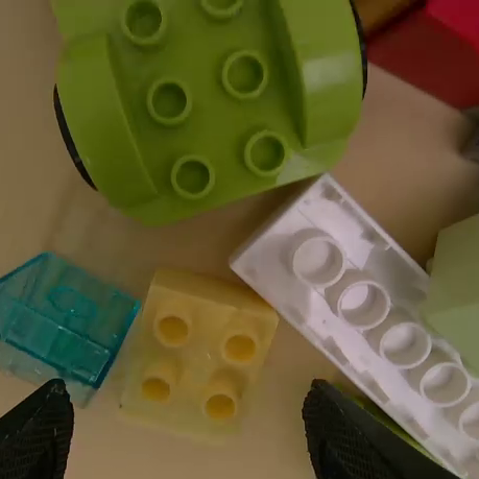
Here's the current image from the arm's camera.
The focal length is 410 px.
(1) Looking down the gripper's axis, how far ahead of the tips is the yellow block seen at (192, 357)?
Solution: Looks like 11 millimetres.
